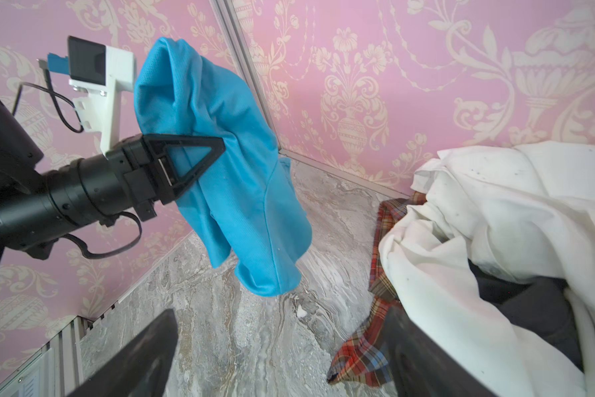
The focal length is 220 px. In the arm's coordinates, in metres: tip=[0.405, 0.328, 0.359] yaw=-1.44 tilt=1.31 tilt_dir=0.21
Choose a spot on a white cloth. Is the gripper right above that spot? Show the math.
White cloth: pixel (510, 204)
Where the gripper would land: below the image
Error right in the image: about 0.241 m
Error up in the image: about 0.146 m
Image right, in the arm's axes = (cos(yaw), sin(yaw)) = (cos(-1.44), sin(-1.44)) = (0.130, -0.991)
Image up, in the arm's axes = (-sin(yaw), cos(yaw)) = (0.991, 0.130)
Move = error right * image right + error up * image up = 0.241 * (0.130, -0.991) + 0.146 * (0.991, 0.130) = (0.176, -0.220) m
Target = tip + move = (0.405, 0.328) + (0.176, -0.220) = (0.581, 0.108) m
Length of the move = sqrt(0.176^2 + (-0.220)^2) = 0.282 m
Lined up (within 0.02 m)? 0.282 >= 0.02, so no
